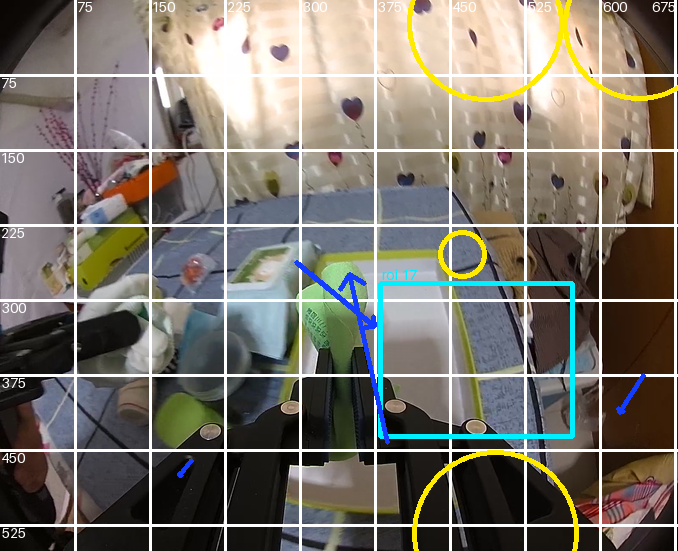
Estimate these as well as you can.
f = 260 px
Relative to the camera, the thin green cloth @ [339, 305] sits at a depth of 125 millimeters.
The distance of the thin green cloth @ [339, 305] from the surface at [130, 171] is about 870 millimeters.
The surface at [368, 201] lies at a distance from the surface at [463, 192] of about 284 millimeters.
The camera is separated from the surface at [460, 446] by 61 millimeters.
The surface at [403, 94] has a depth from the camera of 465 millimeters.
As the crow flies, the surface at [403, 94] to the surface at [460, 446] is 648 millimeters.
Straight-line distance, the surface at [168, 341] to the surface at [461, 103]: 671 millimeters.
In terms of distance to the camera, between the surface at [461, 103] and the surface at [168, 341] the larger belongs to the surface at [461, 103].
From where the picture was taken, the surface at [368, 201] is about 534 millimeters away.
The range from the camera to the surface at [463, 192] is 601 millimeters.
